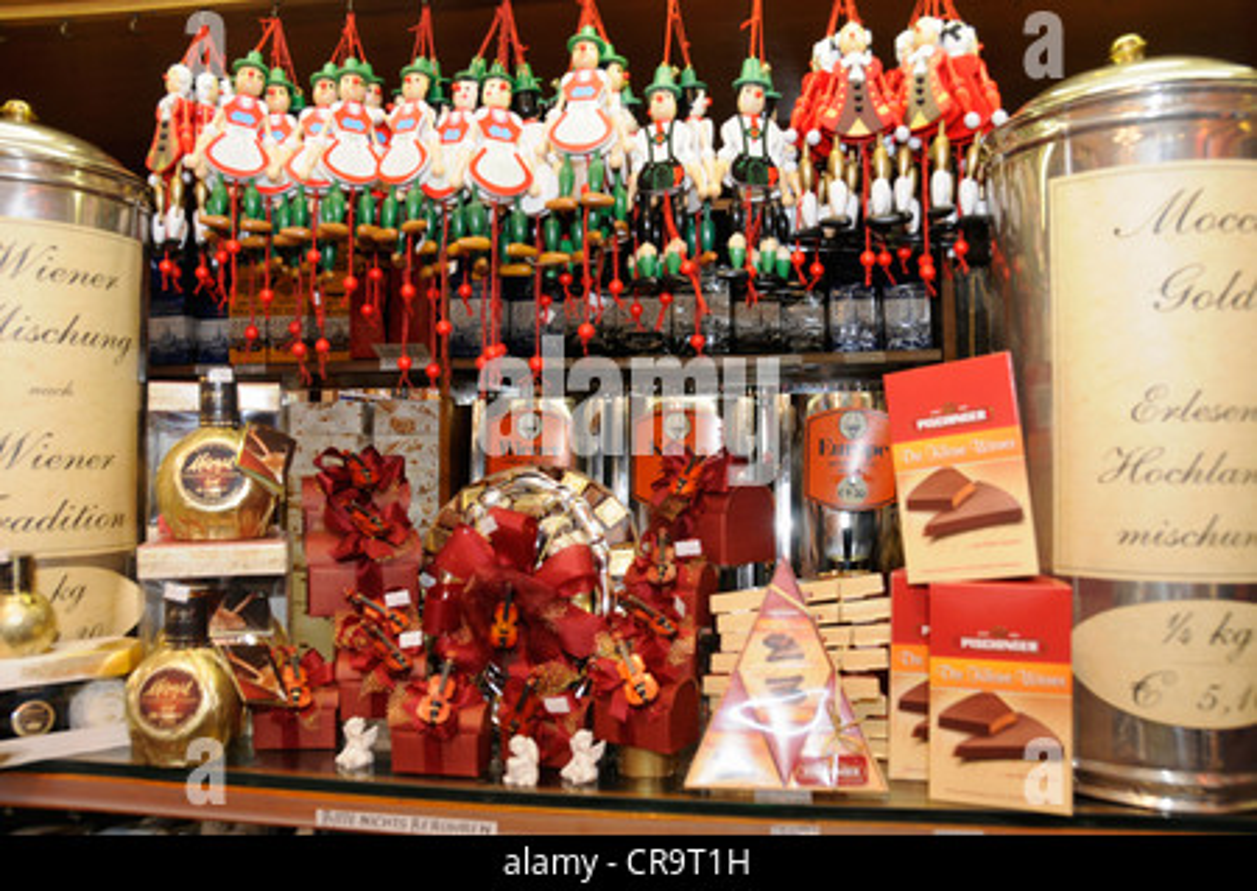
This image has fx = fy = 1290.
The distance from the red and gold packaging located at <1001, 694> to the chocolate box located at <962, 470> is 17.3 centimeters.
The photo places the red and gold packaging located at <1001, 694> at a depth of 92.8 centimeters.
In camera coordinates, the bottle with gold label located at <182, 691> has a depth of 101.2 centimeters.
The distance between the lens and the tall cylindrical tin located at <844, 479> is 140.8 centimeters.
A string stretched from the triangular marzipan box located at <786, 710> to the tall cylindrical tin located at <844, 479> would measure 49.5 centimeters.
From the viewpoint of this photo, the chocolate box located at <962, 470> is 99.4 centimeters away.
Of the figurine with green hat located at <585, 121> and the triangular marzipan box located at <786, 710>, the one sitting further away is the figurine with green hat.
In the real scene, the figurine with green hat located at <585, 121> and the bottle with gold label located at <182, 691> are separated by 58.1 centimeters, point to point.
